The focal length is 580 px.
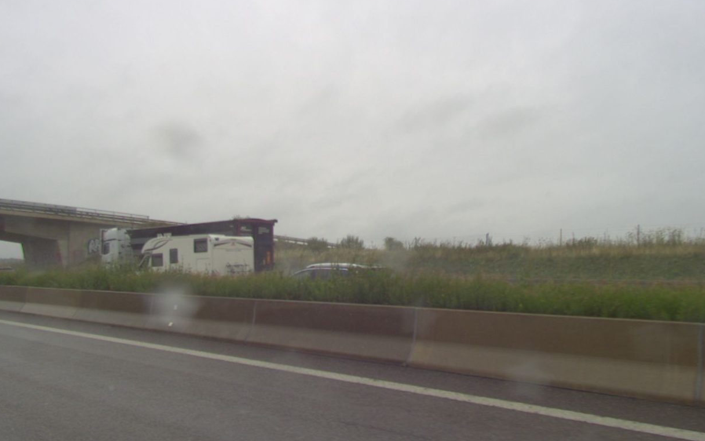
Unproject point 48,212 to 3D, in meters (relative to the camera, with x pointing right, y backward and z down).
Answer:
(-34.37, -64.80, -0.87)

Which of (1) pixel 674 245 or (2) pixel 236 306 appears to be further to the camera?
(1) pixel 674 245

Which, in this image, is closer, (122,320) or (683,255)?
(122,320)

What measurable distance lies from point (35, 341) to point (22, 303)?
6.07 metres

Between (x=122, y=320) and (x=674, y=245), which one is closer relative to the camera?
(x=122, y=320)

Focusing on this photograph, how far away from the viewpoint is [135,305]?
1301 centimetres

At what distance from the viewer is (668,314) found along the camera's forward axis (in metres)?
6.48

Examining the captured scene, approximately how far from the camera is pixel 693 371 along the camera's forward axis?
593 centimetres

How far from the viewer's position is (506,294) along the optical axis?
7862mm

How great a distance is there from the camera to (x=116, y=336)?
12660 millimetres

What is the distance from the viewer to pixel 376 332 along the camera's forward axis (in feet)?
28.3

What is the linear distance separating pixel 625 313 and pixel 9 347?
35.7 ft

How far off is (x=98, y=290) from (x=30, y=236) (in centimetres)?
5660

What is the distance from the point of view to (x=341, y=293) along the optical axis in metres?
10.4

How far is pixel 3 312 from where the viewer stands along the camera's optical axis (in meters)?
17.9

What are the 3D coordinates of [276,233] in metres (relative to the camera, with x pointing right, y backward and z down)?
(-3.76, -28.60, 0.67)

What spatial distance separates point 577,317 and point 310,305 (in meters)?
4.72

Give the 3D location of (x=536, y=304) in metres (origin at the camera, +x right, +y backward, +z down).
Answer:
(2.43, -7.63, 1.08)

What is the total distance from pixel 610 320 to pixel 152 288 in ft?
32.6

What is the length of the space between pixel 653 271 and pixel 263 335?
22.1 m

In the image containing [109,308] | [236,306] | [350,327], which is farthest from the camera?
[109,308]

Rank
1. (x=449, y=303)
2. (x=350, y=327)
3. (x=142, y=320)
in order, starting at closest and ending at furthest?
(x=449, y=303)
(x=350, y=327)
(x=142, y=320)

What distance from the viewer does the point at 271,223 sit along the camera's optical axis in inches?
1090
